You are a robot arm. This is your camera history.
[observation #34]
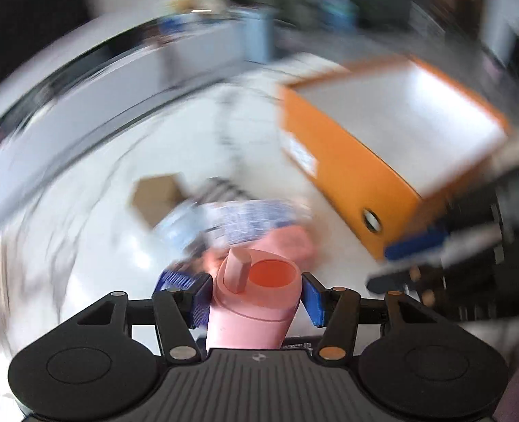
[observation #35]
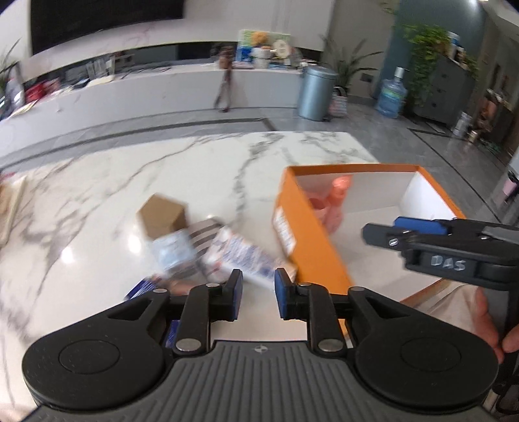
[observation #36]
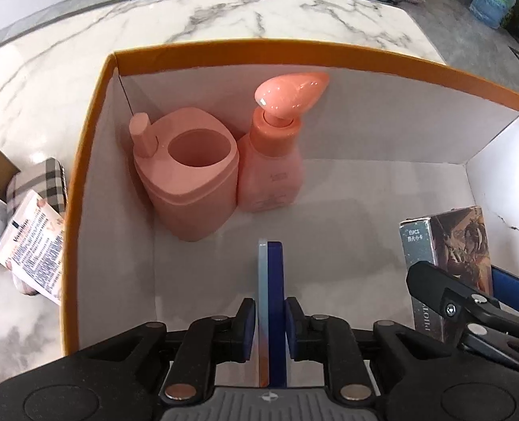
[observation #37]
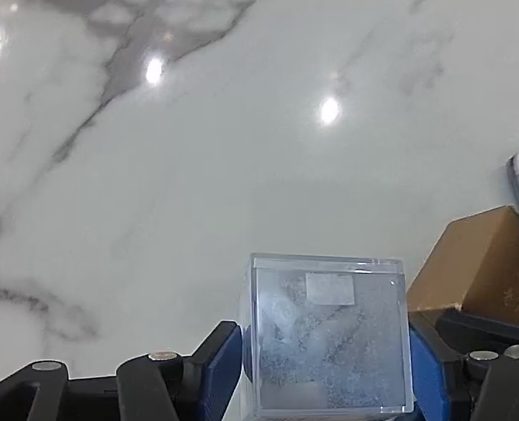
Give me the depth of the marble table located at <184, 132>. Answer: 11.3 inches
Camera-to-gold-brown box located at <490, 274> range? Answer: 7.8 inches
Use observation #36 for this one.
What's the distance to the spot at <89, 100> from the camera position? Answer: 9.6 inches
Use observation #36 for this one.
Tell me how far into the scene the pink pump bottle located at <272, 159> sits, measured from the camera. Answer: 6.2 inches
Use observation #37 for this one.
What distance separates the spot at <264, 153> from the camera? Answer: 11.4 inches
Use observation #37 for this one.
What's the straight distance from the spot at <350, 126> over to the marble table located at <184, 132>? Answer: 3.8 inches
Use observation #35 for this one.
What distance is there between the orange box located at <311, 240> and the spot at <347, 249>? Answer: 5.5 inches
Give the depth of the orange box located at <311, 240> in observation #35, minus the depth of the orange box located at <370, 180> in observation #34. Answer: 2.0 inches
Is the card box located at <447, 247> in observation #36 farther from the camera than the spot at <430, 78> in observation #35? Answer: no
